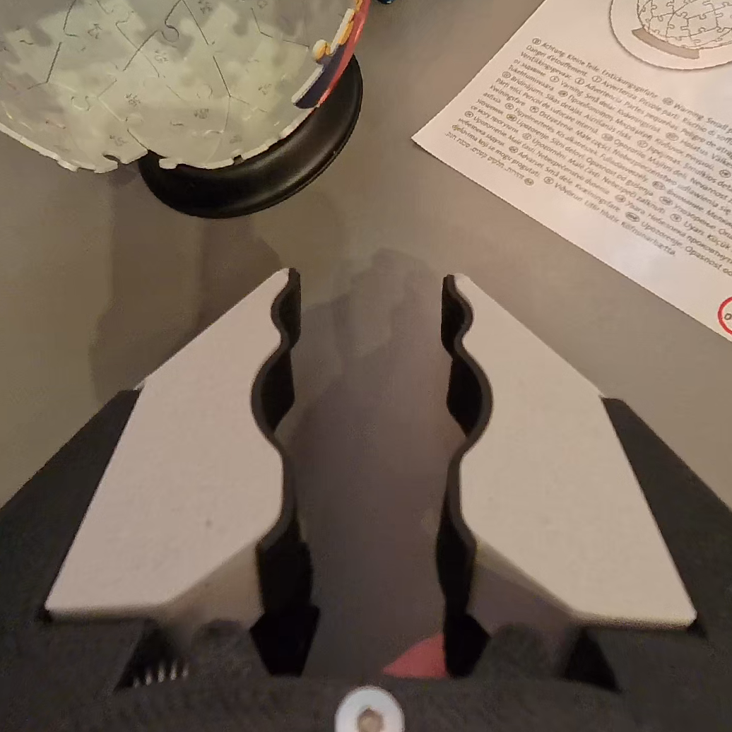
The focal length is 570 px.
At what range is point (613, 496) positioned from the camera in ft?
0.25

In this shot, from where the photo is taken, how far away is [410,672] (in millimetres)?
140

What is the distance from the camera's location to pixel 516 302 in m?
0.16

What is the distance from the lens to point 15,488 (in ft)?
0.60

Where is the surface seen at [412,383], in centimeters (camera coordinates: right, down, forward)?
(1.3, 0.4, 16.2)

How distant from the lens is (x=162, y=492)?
0.253 feet

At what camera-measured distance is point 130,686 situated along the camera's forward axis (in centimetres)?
5.9

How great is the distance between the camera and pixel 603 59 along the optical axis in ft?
0.58

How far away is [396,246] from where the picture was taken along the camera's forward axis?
0.579 ft

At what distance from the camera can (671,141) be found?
0.16 m

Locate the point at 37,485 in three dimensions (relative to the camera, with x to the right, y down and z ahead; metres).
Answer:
(-0.044, 0.016, 0.078)

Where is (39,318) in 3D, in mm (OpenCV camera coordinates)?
(-118, -18, 205)
